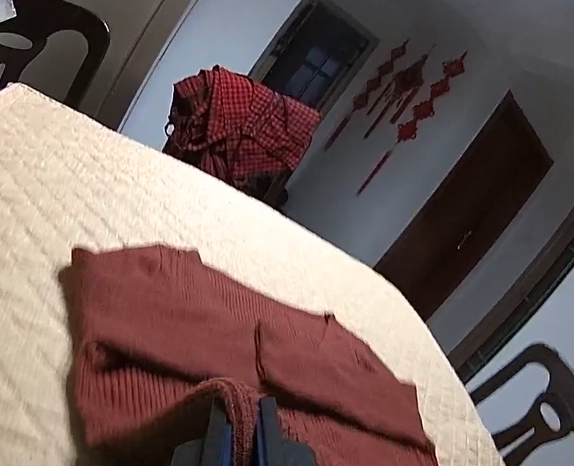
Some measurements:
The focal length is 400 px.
Between pixel (271, 463) and pixel (548, 185), which is nearer the lens?
=> pixel (271, 463)
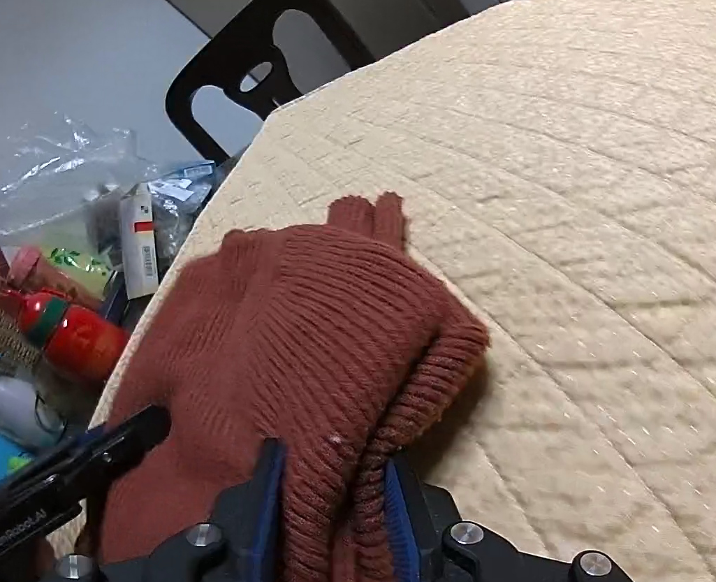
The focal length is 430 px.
Between pixel (348, 355) and pixel (455, 47), which is nearer the lens?
=> pixel (348, 355)
